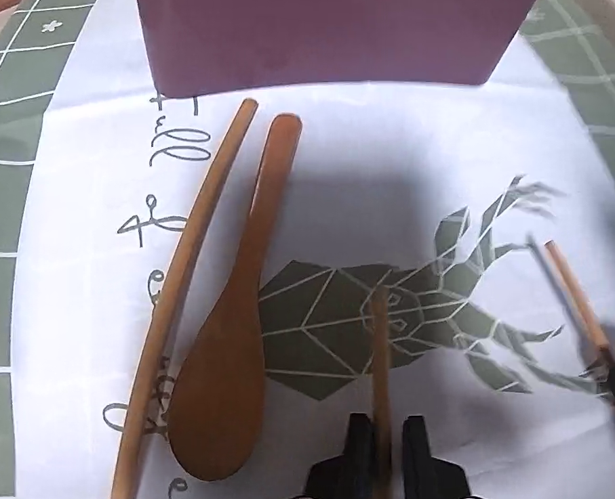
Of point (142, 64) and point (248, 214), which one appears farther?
point (142, 64)

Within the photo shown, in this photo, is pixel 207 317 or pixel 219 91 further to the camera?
pixel 219 91

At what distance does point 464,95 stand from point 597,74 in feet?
0.418

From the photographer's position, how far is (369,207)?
0.540 feet

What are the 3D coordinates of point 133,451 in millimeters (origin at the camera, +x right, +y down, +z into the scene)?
(-57, 59, 112)

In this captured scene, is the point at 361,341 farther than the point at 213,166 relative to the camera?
No

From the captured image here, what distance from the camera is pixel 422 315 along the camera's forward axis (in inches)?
5.70

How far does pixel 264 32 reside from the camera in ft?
0.534

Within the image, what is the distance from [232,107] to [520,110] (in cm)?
15.3

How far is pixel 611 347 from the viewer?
0.141 m

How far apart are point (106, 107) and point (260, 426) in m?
0.163

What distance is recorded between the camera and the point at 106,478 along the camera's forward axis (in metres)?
0.110

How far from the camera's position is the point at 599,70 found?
0.745 ft

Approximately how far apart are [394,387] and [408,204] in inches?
2.95

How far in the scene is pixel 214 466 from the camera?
0.364ft

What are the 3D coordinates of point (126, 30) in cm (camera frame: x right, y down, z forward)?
(-11.3, -13.4, 21.0)

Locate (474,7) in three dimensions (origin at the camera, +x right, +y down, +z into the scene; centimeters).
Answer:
(7.0, -11.6, 15.9)

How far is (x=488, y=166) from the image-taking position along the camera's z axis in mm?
182

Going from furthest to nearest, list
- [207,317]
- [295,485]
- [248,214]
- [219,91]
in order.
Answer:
[219,91] → [248,214] → [207,317] → [295,485]

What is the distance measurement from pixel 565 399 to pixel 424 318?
0.216 feet

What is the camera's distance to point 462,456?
119 mm

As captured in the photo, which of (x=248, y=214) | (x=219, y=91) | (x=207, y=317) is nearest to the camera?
(x=207, y=317)

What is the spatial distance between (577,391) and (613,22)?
29.9 centimetres
